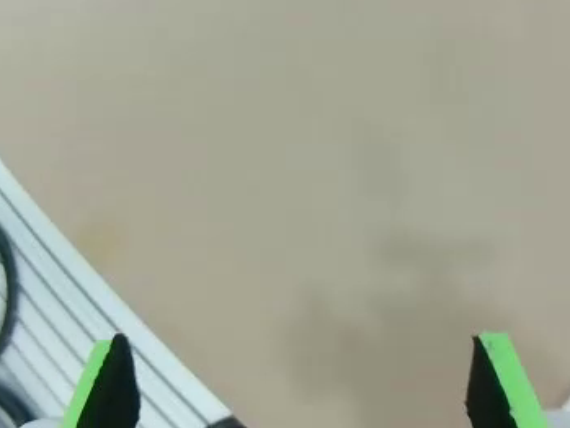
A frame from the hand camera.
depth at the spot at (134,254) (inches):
18.4
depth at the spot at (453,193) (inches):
16.3
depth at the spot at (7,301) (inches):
25.4
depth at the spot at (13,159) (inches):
19.9
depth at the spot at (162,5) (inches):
19.1
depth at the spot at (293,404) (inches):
16.7
